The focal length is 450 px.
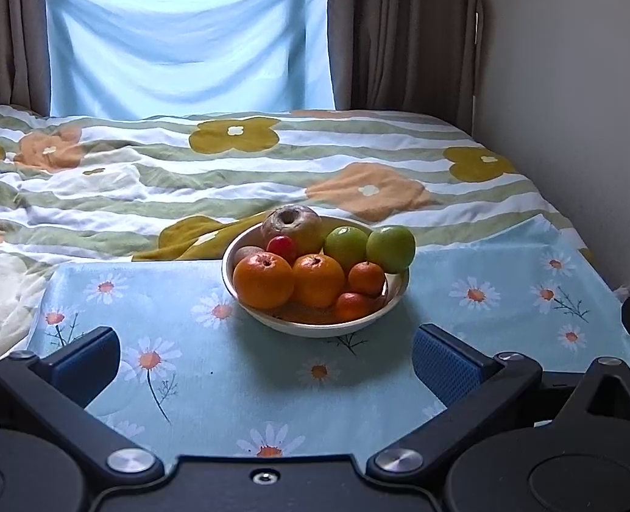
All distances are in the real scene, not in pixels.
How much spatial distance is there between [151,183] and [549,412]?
3.565ft

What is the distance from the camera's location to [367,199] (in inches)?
39.94

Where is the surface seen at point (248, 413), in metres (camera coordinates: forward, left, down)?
(0.366, 0.054, 0.134)

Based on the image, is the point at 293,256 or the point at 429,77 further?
the point at 429,77

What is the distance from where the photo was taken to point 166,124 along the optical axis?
4.274ft

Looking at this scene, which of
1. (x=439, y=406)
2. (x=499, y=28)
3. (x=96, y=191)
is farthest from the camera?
(x=499, y=28)

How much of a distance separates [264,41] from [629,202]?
1.355 meters

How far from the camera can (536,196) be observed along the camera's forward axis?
3.226 ft

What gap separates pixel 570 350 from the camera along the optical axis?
42.8 cm

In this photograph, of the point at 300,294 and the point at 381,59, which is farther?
the point at 381,59

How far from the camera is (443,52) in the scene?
5.026ft

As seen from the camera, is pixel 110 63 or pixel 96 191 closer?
pixel 96 191

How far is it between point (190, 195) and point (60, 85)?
999 mm

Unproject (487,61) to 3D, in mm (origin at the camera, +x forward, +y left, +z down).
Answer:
(1439, -636, -677)

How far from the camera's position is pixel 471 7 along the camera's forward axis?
1369 millimetres

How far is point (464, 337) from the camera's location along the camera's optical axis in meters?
0.446

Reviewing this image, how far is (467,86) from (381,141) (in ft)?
1.769

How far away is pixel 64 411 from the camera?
72mm

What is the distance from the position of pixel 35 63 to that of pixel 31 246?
38.42 inches

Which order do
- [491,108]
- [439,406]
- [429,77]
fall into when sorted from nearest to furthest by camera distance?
[439,406]
[491,108]
[429,77]

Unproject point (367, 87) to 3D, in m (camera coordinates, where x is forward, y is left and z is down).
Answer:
(1.628, -0.207, -0.630)

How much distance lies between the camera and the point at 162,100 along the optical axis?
1.609 m

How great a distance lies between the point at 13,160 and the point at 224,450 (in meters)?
1.216
